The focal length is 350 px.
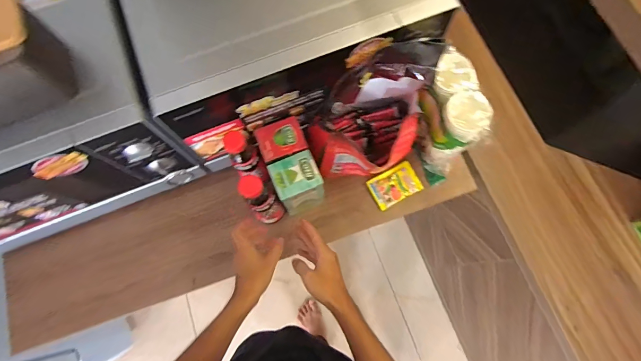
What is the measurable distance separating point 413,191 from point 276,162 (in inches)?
11.74

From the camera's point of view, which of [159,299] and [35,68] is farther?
[159,299]

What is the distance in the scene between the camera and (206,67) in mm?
503

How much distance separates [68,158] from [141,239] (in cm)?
25.9

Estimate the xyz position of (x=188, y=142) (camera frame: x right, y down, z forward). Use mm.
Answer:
(-217, -62, 569)

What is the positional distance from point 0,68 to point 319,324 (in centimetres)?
117.8

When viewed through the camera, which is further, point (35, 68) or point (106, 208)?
point (106, 208)

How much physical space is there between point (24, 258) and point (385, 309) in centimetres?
109.8

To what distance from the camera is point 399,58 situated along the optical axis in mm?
531

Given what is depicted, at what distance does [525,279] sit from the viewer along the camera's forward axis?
0.72 meters

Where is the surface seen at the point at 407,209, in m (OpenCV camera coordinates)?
(0.184, 0.062, 0.729)

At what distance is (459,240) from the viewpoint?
0.98 metres

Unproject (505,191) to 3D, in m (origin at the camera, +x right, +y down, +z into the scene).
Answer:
(0.395, 0.024, 0.738)

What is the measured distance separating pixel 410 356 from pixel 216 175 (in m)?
1.04

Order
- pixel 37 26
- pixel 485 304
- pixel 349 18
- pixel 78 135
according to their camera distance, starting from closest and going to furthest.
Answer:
1. pixel 37 26
2. pixel 78 135
3. pixel 349 18
4. pixel 485 304

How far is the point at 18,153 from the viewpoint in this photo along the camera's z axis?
17.75 inches

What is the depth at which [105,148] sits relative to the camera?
49.9 cm

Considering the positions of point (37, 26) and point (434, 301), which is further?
point (434, 301)

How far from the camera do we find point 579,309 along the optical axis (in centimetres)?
66.4

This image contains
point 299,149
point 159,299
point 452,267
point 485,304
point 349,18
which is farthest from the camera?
point 452,267

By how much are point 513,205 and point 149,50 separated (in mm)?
744

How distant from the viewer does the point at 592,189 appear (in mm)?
708

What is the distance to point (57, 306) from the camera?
0.68 metres
